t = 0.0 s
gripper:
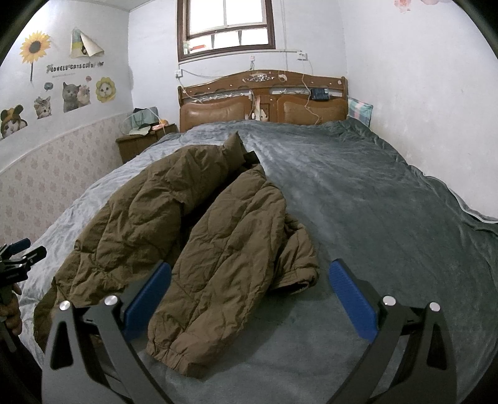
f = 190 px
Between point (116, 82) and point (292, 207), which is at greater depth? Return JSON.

{"estimate": "point (116, 82)"}

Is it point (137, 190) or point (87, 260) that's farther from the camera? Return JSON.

{"estimate": "point (137, 190)"}

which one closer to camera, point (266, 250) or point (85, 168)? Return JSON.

{"estimate": "point (266, 250)"}

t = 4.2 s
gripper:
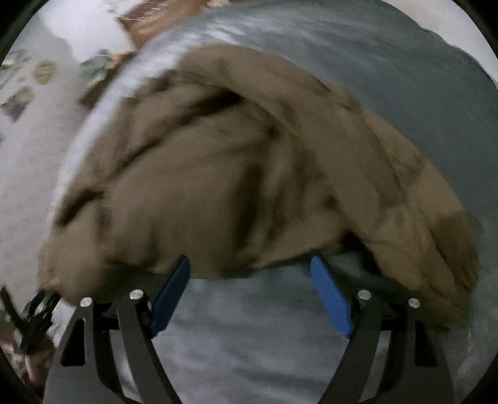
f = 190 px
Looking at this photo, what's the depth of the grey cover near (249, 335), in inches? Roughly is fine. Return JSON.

{"estimate_in": 6}

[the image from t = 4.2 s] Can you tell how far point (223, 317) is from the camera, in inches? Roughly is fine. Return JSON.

{"estimate_in": 7}

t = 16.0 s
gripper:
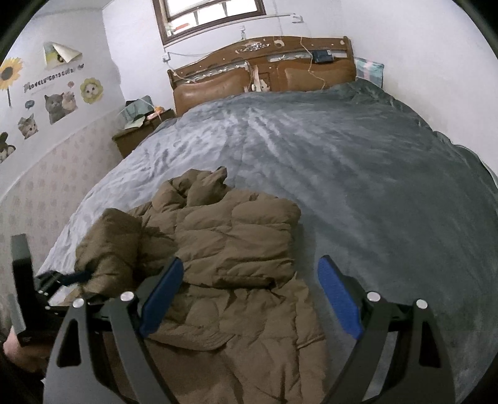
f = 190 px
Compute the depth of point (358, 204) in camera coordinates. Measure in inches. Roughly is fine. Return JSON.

{"estimate_in": 15}

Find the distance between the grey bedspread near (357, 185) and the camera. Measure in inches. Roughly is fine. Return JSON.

{"estimate_in": 17}

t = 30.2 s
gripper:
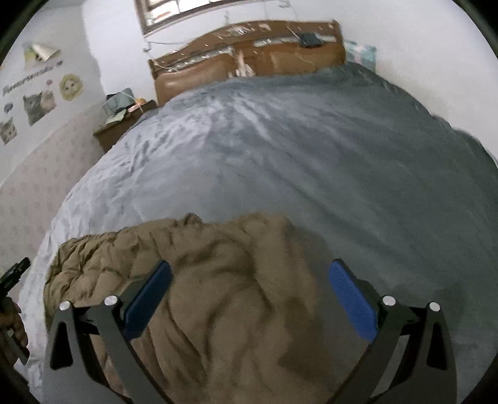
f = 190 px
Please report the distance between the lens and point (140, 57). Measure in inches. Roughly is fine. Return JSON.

{"estimate_in": 50}

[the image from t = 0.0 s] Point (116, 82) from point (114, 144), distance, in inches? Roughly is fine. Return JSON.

{"estimate_in": 31}

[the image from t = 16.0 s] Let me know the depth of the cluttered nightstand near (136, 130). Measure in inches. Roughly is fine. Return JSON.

{"estimate_in": 62}

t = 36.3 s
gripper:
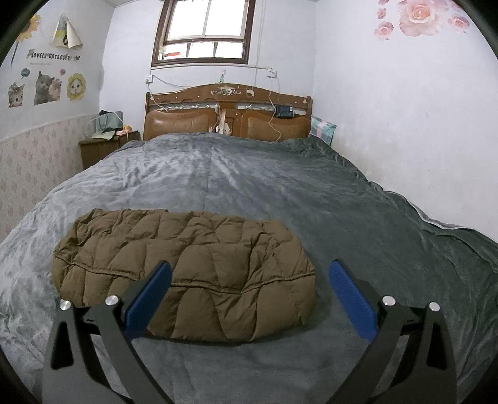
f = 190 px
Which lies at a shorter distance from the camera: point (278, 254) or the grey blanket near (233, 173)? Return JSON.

{"estimate": "point (278, 254)"}

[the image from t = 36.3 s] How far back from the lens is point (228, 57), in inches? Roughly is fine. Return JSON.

{"estimate_in": 63}

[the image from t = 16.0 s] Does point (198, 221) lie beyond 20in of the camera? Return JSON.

{"estimate": false}

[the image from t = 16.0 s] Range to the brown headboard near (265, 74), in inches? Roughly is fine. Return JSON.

{"estimate_in": 56}

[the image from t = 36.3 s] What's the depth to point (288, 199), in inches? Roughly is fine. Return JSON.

{"estimate_in": 29}

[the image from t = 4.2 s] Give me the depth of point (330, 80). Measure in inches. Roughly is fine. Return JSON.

{"estimate_in": 10}

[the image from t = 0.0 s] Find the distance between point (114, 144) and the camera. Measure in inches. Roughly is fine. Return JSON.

{"estimate_in": 68}

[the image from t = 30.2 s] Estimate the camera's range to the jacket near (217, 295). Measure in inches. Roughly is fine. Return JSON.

{"estimate_in": 6}

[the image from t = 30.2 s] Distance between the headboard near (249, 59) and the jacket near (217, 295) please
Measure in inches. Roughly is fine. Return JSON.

{"estimate_in": 68}

